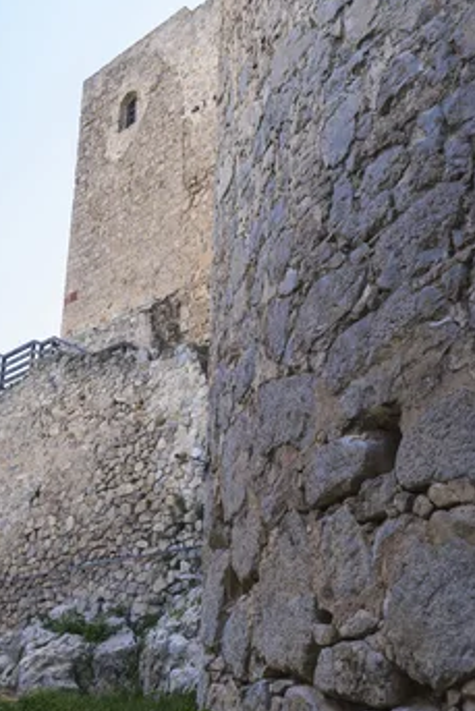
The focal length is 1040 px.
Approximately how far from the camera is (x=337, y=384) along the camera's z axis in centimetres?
339

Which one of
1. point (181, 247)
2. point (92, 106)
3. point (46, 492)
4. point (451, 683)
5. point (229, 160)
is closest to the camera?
point (451, 683)

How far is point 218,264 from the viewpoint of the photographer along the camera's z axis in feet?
16.5

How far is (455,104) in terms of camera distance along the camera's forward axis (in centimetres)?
310

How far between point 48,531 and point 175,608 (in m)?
3.53

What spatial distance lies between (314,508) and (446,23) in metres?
1.59

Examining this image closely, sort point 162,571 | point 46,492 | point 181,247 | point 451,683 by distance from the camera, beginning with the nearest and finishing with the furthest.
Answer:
point 451,683 → point 162,571 → point 46,492 → point 181,247

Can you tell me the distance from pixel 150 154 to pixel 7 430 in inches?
251

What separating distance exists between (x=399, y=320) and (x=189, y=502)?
8.68 meters

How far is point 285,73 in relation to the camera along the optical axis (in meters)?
4.18

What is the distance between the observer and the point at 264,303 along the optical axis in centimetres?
409

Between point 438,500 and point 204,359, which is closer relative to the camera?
point 438,500

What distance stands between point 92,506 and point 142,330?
17.0ft

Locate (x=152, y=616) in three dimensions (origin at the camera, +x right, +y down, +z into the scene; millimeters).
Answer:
(-910, 2785, 11080)

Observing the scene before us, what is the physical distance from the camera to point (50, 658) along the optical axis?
10981 mm

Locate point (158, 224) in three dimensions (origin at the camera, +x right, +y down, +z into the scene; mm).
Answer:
(-1410, -2336, 18399)

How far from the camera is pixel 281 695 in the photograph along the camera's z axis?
3499 millimetres

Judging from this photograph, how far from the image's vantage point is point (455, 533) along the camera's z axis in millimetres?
2740

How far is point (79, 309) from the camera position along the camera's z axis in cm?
1957

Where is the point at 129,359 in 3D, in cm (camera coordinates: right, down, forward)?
(-140, 5, 1342)

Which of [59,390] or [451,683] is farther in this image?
[59,390]

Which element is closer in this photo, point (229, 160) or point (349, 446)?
point (349, 446)

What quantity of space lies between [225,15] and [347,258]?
2496 millimetres
